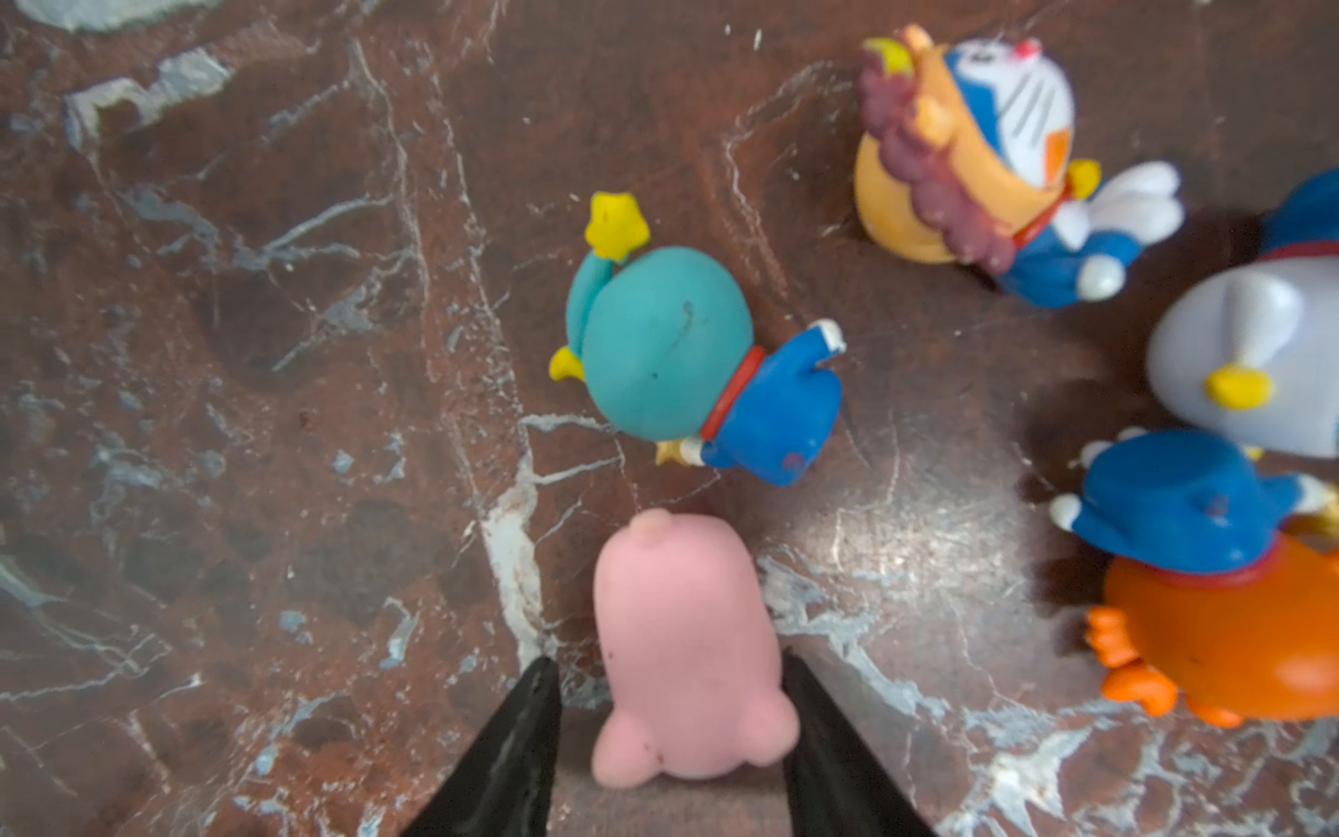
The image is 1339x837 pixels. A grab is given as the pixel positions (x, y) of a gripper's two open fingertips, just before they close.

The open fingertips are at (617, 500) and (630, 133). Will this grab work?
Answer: Yes

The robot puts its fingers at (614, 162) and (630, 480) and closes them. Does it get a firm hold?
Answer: Yes

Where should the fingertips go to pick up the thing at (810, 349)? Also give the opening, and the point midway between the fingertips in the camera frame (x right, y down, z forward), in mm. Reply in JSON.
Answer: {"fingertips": [[631, 488], [759, 218]], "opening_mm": 52, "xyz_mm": [5, -10, 88]}

